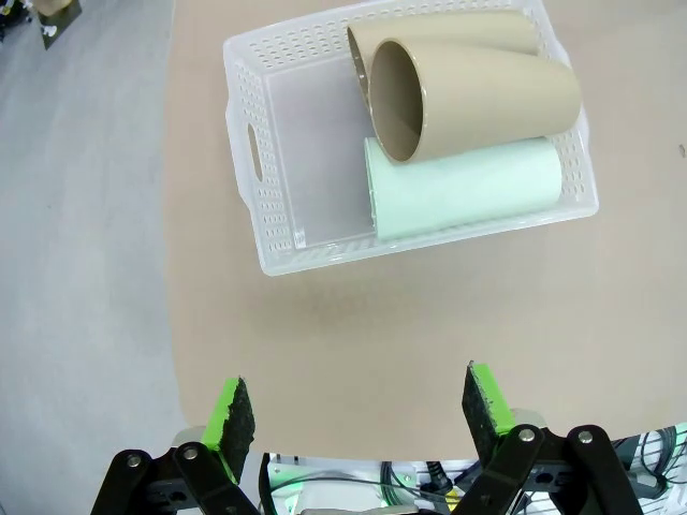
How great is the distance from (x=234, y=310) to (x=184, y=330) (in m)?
0.063

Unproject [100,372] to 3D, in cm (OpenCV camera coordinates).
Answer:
(-84.6, 38.5, 119.4)

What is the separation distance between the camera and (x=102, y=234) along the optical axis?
3.795 feet

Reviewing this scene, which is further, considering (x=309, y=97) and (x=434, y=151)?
(x=309, y=97)

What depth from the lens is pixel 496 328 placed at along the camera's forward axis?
0.385 meters

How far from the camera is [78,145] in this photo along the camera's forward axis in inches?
45.18

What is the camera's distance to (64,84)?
1149mm

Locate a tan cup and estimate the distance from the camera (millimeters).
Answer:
(479, 104), 217 millimeters

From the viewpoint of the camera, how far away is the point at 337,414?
1.298 feet

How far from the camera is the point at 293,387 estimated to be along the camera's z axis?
1.294 feet

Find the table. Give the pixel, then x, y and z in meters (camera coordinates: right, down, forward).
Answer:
(430, 343), at (0.099, 0.080, 0.388)

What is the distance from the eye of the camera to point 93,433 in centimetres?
122.4

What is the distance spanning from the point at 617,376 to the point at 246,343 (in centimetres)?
45.2

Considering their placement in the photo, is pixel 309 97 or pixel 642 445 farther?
pixel 642 445

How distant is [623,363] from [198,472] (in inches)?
19.64

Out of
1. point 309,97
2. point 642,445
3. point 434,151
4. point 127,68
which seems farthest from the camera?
point 127,68

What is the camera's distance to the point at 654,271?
0.376 meters

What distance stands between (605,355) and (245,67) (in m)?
0.520

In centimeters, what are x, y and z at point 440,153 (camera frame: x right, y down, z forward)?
(6.9, -7.3, 24.1)
